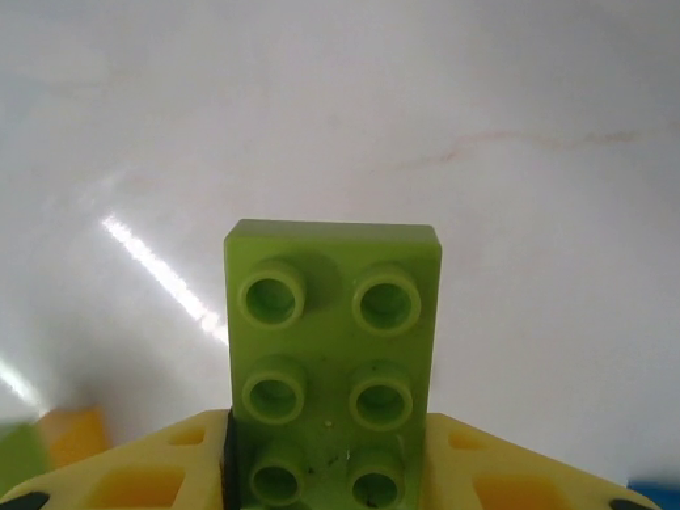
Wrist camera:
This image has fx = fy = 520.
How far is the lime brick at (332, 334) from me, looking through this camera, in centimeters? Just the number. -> 7.9
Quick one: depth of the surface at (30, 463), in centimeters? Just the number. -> 21.1
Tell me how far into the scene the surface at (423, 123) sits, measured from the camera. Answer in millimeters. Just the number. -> 202
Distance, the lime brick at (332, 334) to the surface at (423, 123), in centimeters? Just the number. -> 14.3
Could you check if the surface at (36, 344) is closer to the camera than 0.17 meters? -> No
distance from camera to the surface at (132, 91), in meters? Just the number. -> 0.217
